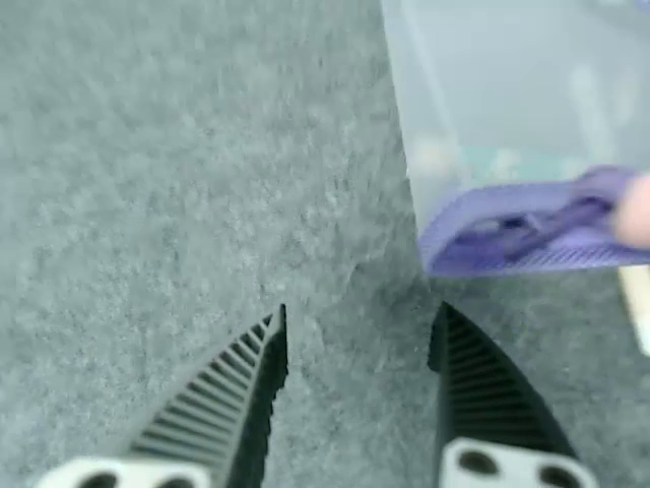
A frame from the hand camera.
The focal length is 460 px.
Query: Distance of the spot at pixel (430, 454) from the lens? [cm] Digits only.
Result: 19.8
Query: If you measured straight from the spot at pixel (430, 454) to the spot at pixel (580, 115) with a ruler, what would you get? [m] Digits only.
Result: 0.183
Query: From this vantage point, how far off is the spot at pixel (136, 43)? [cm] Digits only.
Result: 28.8
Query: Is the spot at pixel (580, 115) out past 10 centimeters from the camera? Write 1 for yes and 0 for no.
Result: 1
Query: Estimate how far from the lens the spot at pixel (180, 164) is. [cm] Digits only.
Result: 25.9
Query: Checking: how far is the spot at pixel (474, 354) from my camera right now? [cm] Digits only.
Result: 10.4
